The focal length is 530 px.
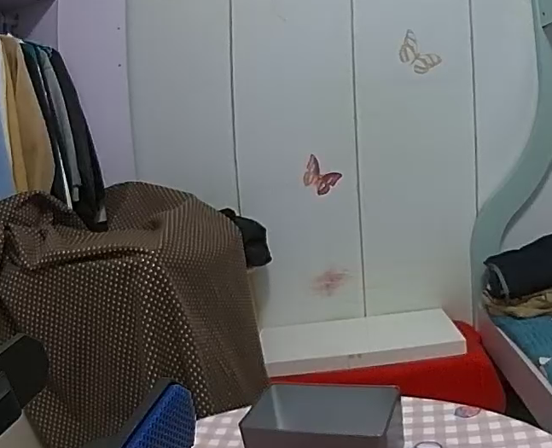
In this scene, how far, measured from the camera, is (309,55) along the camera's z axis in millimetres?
1681

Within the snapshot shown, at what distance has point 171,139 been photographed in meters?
1.76

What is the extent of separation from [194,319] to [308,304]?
2.555ft

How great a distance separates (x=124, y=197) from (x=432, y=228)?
1.02 m

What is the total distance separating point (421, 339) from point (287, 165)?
0.71 meters

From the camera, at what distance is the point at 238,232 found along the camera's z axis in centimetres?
142.9

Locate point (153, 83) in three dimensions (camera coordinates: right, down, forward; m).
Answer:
(-0.430, -0.472, 1.733)

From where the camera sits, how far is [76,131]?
1546 millimetres

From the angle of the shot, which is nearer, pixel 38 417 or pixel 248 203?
pixel 38 417

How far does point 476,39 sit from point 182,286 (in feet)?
4.13

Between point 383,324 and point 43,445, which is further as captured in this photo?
point 383,324

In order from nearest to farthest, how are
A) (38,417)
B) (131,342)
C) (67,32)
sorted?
(131,342) → (38,417) → (67,32)

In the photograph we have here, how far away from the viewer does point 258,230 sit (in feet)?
5.40

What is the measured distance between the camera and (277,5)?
1662 millimetres

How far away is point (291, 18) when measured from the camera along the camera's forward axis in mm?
1666

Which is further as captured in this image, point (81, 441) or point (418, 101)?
point (418, 101)

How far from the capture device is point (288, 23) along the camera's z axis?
1669mm

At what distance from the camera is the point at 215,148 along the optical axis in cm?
175.4

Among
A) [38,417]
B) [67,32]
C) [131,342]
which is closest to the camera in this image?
[131,342]

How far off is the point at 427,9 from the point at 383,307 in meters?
1.04

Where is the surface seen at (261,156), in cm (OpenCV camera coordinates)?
(-5.1, -22.2, 174.8)

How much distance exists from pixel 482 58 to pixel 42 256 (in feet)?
4.79

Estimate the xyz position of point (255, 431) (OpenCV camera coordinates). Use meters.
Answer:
(-0.026, 0.194, 0.475)
